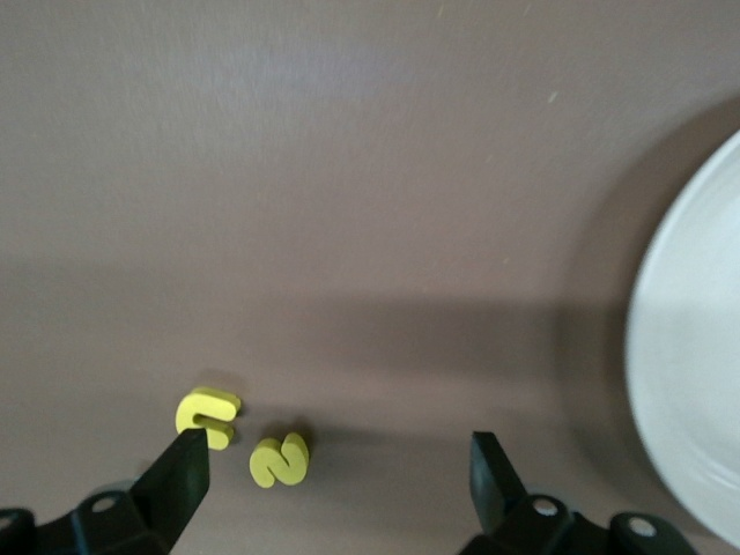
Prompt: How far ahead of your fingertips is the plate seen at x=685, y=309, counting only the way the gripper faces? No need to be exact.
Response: 2 cm

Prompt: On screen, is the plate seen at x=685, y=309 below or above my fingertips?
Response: Above

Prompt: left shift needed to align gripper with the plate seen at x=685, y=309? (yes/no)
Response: No

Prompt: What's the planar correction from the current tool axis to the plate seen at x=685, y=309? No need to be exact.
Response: 14 cm to the right; 5 cm up

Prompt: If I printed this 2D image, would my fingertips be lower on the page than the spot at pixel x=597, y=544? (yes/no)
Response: No

